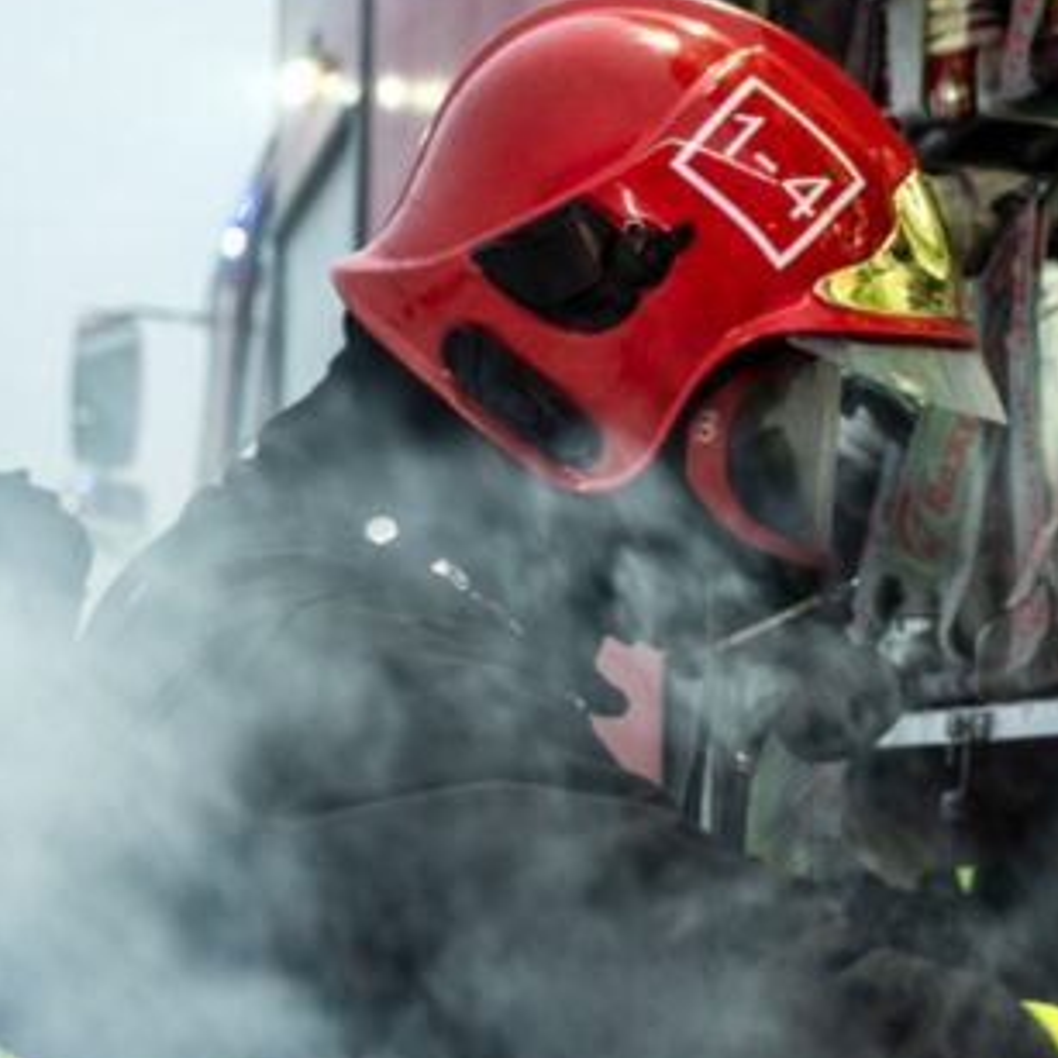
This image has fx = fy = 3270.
Q1. From where this photo was taken, how far away is the red fire helmet (m)? Round it.
A1. 1.7 meters.

Q2. What depth would a depth sensor at the camera report for the surface at (1035, 821) (m)? Round it.
A2. About 2.2 meters from the camera.

Q3. which of the surface at (742, 70) and the firefighter does the camera see from farther away
A3. My answer is the surface at (742, 70).

Q4. Along the viewing direction, how far away is the surface at (112, 887) (m)? Round it.
A4. Roughly 1.6 meters from the viewpoint.

Q5. Distance from camera to the surface at (746, 535): does it exceed 3 meters?
A5. No.

